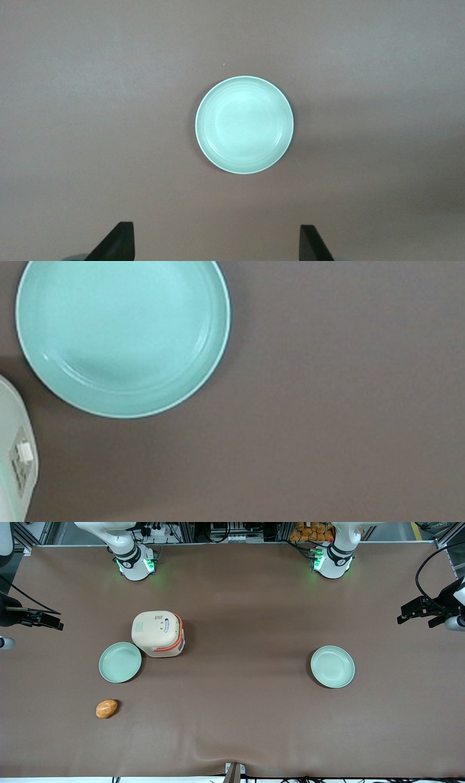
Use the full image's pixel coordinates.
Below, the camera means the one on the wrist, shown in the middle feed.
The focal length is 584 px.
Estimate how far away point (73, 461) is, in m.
0.612
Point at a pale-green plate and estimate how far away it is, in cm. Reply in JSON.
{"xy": [121, 313], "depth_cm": 56.3}
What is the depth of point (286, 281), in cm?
56.3
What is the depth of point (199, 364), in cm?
57.0
